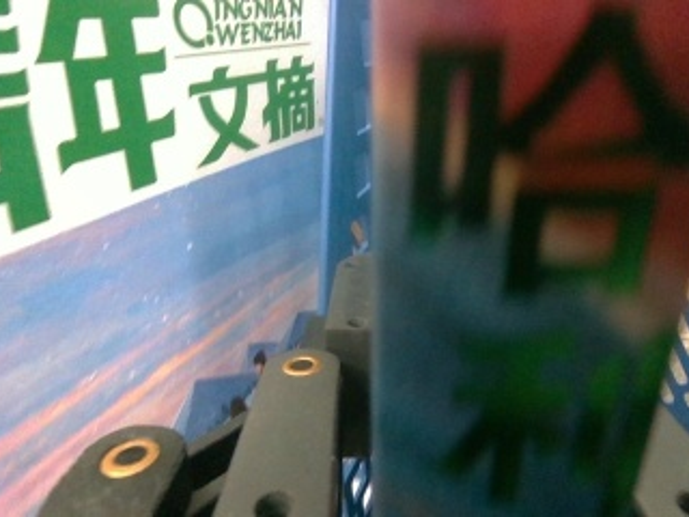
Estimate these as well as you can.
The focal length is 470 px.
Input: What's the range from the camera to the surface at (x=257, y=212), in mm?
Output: 188 mm.
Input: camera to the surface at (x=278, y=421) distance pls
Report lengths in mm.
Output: 63 mm.
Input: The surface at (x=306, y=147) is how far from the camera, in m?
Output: 0.207 m.
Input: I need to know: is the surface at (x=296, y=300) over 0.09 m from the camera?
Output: Yes.
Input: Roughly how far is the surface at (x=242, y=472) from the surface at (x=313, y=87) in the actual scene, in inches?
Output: 7.0 in.
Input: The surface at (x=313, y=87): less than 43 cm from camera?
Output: Yes.
